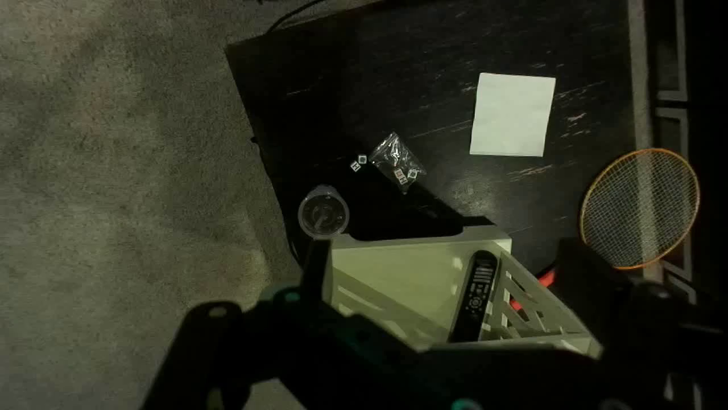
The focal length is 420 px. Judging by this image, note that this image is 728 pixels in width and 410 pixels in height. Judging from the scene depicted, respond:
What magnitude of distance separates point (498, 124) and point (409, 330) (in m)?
0.48

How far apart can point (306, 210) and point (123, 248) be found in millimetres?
999

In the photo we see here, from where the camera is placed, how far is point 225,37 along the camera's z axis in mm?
1273

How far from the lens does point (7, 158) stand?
1.32 m

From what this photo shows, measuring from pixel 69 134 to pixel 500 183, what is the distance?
1304mm

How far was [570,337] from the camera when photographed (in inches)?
22.87

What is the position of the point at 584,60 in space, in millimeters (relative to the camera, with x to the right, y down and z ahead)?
(452, -306, 865)

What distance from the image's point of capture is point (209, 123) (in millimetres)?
1333

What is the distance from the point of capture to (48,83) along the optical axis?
126.8cm

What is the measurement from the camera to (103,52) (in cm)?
125.6

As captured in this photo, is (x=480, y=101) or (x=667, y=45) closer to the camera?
(x=480, y=101)

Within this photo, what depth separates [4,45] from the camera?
1230mm

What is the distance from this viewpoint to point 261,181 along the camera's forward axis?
1397mm

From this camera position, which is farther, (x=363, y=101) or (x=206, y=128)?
(x=206, y=128)

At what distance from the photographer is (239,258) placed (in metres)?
1.48

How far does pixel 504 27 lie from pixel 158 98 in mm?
1037

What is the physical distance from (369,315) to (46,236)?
1.20 m

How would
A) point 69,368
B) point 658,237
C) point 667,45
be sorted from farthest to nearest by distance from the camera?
point 69,368 → point 667,45 → point 658,237

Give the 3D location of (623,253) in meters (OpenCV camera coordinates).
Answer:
(0.620, 0.109, 1.007)

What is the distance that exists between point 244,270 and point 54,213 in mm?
638

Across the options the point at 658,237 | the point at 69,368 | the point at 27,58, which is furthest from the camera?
the point at 69,368

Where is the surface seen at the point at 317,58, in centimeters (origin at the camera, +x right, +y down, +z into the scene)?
(-9.7, -29.1, 81.4)

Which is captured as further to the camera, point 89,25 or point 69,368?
point 69,368
